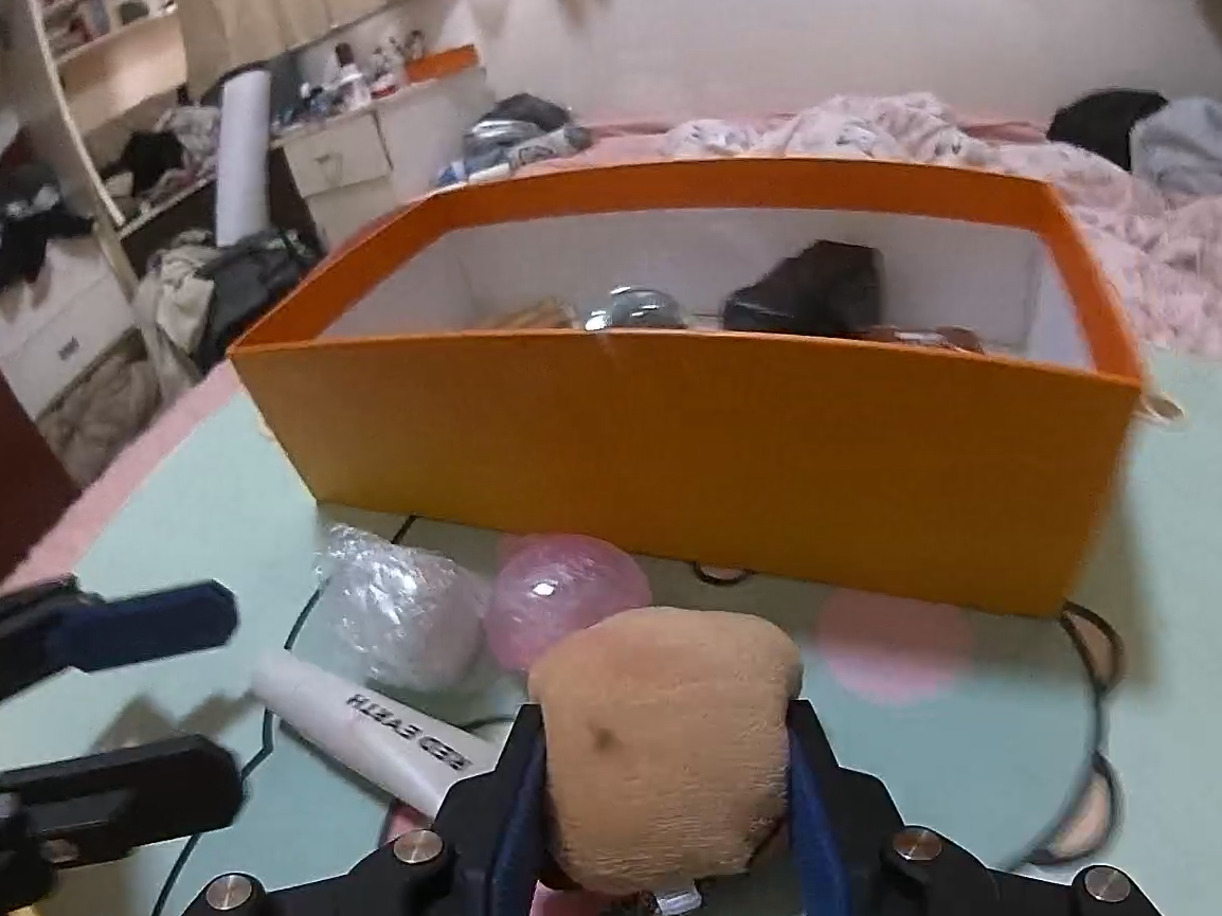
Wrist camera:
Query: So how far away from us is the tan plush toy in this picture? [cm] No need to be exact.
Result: 10 cm
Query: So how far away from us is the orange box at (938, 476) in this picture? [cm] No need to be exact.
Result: 11 cm
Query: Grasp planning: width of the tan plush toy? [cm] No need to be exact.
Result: 4 cm
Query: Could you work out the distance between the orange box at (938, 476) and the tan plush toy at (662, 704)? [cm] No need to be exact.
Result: 6 cm
